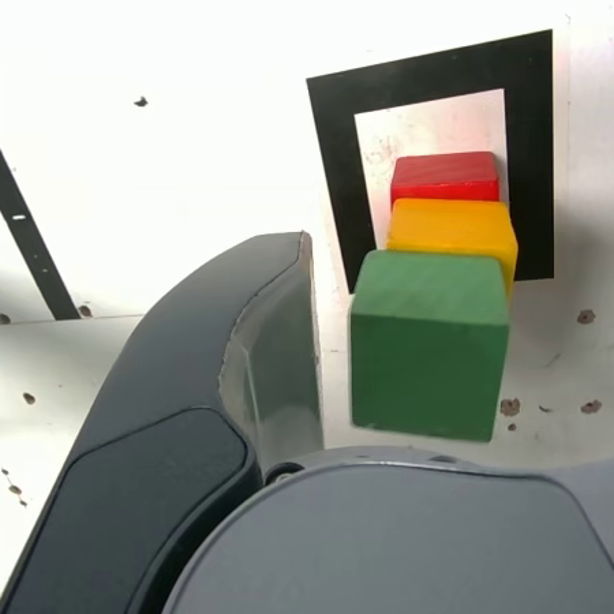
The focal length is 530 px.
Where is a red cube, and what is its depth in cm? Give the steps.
Position in the image: (444, 175)
Edges: (392, 180), (499, 176)
Apparent size = sqrt((499 - 392)**2 + (180 - 176)**2) = 107 px
Physical size ~ 3.9 cm
Distance from the camera = focal length * physical size / apparent size = 530 * 3.9 / 107 = 19.3 cm
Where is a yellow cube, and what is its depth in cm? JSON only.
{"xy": [452, 227], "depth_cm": 17.5}
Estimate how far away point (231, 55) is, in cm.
23.0
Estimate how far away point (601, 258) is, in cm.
23.7
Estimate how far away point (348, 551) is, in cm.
5.3
